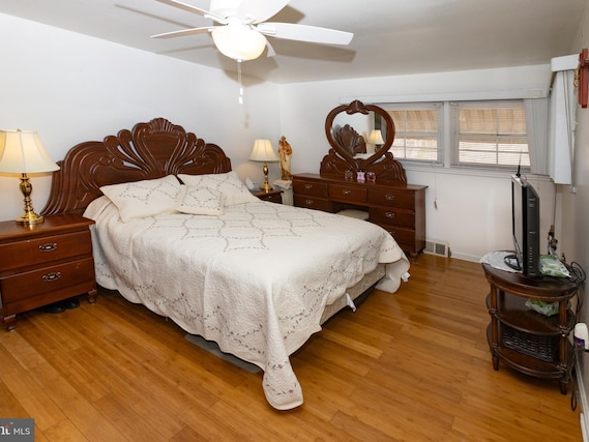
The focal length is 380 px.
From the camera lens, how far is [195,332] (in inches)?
94.8

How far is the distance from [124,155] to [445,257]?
3.49 meters

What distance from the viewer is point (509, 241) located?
12.6ft

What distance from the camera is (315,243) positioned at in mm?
2508

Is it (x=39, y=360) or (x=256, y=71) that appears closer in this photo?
(x=39, y=360)

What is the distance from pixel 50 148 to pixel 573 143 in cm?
390

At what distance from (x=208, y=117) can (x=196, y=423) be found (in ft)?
11.2

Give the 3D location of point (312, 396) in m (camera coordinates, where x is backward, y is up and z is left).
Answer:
(-2.01, -0.94, -0.09)

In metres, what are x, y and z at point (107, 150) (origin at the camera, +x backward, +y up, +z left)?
(-3.44, 0.64, 1.71)

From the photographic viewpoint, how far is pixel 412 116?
4252mm

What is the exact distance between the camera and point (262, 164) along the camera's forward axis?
16.9ft

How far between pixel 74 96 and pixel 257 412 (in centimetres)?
300

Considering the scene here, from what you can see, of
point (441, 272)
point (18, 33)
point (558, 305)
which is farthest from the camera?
point (441, 272)

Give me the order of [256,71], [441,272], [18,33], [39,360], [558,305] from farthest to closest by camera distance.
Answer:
[256,71], [441,272], [18,33], [39,360], [558,305]

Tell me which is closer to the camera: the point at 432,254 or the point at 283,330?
the point at 283,330

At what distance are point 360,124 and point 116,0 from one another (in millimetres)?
2852

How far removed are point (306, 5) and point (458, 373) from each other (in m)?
2.37

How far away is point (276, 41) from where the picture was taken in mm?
3203

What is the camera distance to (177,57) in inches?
153

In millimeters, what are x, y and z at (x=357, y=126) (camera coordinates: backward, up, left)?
(-4516, 1129, -756)

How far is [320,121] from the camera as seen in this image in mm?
5004

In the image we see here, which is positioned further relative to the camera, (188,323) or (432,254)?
(432,254)

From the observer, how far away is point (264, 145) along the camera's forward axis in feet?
15.2
